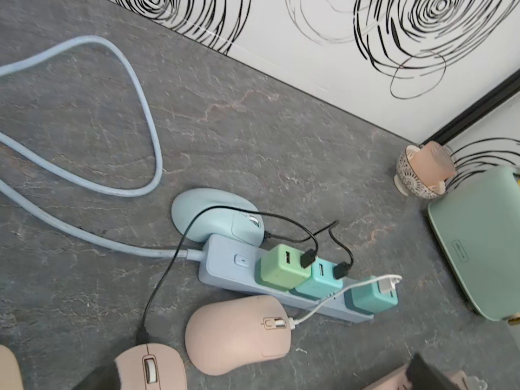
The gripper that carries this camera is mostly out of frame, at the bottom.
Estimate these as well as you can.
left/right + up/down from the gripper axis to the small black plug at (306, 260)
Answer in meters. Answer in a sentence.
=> The in-plane displacement from the gripper axis to the small black plug at (306, 260) amounts to 0.043 meters right and 0.097 meters down.
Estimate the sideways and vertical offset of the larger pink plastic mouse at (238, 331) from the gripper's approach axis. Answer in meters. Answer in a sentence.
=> To line the gripper up with the larger pink plastic mouse at (238, 331) in its own frame, it should move 0.021 meters left and 0.138 meters down.
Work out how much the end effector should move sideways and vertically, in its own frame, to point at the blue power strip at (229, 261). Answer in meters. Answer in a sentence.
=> The sideways and vertical offset from the gripper's axis to the blue power strip at (229, 261) is 0.033 meters left and 0.109 meters down.
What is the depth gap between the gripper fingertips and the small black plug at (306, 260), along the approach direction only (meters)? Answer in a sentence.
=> To be level with the small black plug at (306, 260), the gripper must still advance 0.184 meters.
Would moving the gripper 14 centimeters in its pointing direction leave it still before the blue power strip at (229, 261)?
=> yes
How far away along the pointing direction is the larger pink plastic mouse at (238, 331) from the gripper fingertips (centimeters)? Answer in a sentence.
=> In the gripper's forward direction, the gap from the tips to the larger pink plastic mouse at (238, 331) measures 14.0 centimeters.
